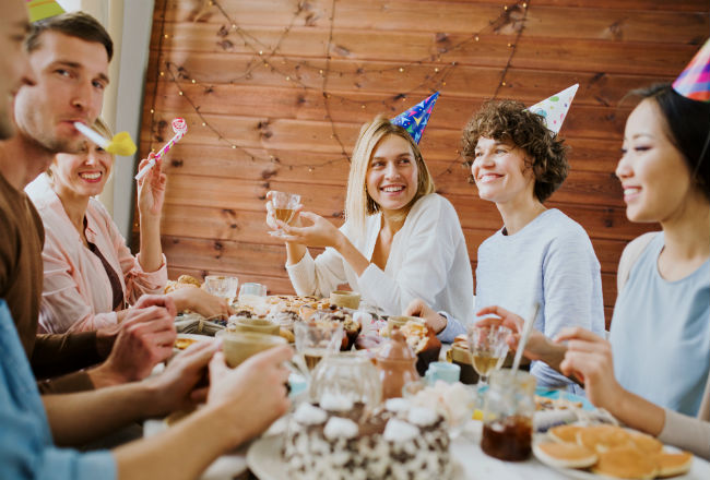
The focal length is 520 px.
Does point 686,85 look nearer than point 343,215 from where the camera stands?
Yes

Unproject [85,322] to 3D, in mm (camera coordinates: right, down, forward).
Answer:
(-749, 229, 1433)

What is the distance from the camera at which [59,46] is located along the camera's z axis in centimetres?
140

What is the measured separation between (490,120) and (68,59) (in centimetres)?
150

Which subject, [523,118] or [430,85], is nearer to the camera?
[523,118]

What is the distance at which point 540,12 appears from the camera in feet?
11.1

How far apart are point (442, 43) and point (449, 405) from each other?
309 centimetres

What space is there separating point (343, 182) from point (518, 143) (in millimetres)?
1676

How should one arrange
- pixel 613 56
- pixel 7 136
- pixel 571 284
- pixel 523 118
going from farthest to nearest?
1. pixel 613 56
2. pixel 523 118
3. pixel 571 284
4. pixel 7 136

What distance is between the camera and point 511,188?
203 centimetres

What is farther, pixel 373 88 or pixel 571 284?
pixel 373 88

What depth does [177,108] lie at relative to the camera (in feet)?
12.2

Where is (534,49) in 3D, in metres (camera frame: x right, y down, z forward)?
(1.18, -1.25, 3.39)

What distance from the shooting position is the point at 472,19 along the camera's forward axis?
11.2ft

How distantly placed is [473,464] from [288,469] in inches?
10.8

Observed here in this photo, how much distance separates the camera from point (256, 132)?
3.64 m

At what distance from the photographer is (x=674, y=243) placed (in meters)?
1.22

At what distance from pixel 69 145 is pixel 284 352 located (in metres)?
0.87

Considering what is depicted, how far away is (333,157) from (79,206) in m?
1.99

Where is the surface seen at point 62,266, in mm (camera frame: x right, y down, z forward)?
(-854, 78, 1506)

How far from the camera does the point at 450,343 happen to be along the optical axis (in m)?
1.63

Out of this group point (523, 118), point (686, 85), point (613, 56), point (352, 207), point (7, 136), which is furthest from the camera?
point (613, 56)

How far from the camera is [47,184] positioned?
1794mm
